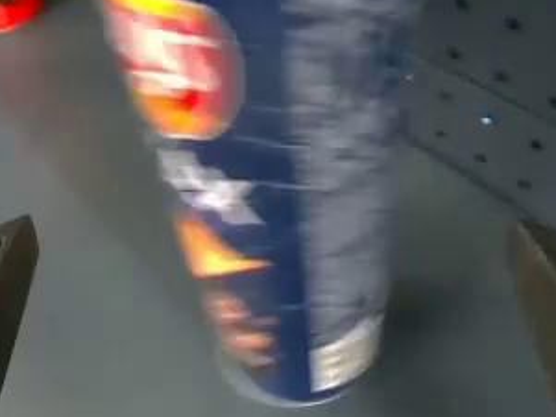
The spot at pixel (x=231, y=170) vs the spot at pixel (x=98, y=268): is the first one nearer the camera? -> yes
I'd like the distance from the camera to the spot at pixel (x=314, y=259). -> roughly 16.9 cm
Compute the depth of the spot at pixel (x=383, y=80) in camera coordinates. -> roughly 13.5 cm
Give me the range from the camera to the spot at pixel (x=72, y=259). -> roughly 30.7 cm
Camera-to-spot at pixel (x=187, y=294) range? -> roughly 28.9 cm
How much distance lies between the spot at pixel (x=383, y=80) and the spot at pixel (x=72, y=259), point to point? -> roughly 22.2 cm
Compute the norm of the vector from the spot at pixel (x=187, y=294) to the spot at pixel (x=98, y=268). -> roughly 5.1 cm
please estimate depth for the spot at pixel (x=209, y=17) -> roughly 11.3 cm
